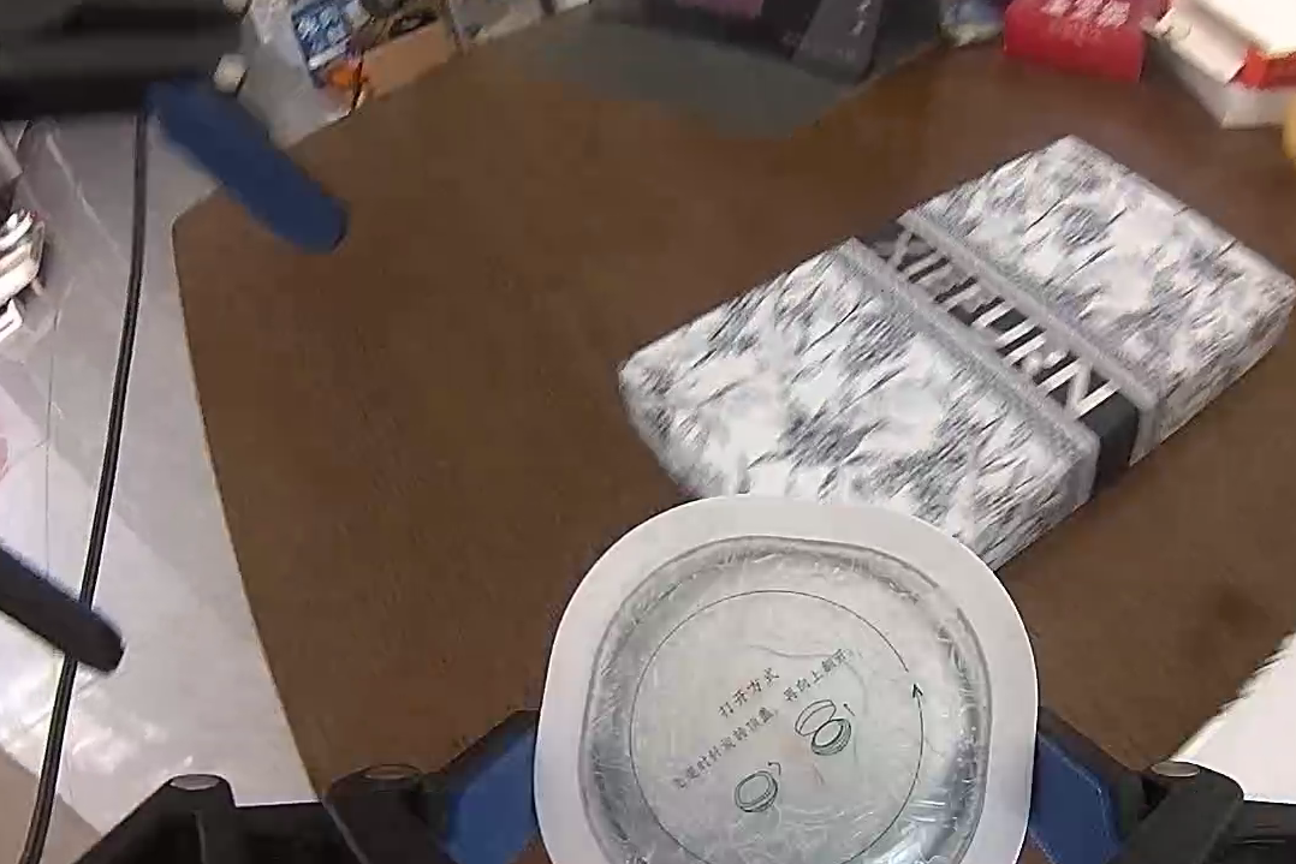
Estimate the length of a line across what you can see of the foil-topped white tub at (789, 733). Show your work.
Physical size: about 7.3 cm
Edges: (542, 724), (1033, 745)
Apparent size = sqrt((1033 - 542)^2 + (745 - 724)^2) = 491 px
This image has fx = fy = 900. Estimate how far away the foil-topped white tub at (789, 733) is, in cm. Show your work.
Distance from the camera = focal length * physical size / apparent size = 900 * 7.3 / 491 = 13.4 cm
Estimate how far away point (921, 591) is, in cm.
13.2
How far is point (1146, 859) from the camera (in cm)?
7.2
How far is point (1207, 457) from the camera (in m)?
0.27
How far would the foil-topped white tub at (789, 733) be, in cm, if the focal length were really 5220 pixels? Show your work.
Distance from the camera = focal length * physical size / apparent size = 5220 * 7.3 / 491 = 77.6 cm
